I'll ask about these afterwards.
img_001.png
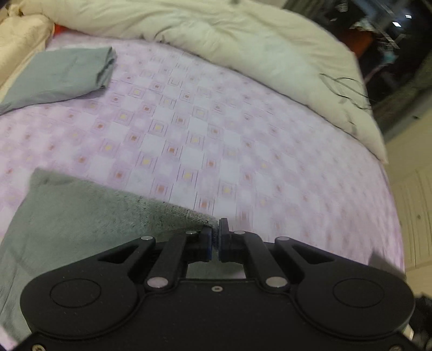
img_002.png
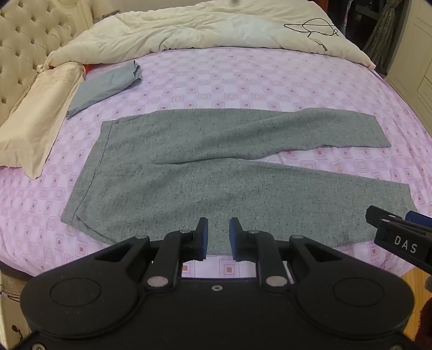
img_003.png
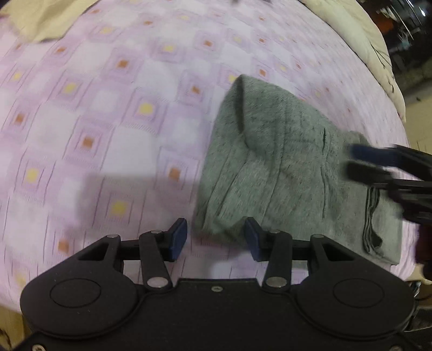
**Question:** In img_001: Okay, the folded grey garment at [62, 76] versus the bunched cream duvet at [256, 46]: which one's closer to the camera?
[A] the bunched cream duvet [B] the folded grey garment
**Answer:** [B]

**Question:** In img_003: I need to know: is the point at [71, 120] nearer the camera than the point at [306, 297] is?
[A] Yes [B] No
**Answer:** [B]

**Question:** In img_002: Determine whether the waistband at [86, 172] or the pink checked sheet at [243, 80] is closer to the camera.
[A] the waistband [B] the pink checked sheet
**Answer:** [A]

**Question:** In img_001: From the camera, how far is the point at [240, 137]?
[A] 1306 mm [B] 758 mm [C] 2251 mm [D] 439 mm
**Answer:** [D]

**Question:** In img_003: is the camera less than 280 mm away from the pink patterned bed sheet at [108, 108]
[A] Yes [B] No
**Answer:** [A]

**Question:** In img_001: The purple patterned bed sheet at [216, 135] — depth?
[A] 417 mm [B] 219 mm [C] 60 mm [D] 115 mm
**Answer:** [A]

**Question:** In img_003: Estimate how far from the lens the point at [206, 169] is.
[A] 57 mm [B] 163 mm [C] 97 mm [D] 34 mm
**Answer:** [B]

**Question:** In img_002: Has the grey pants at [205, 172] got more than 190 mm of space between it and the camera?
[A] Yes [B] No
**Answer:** [A]

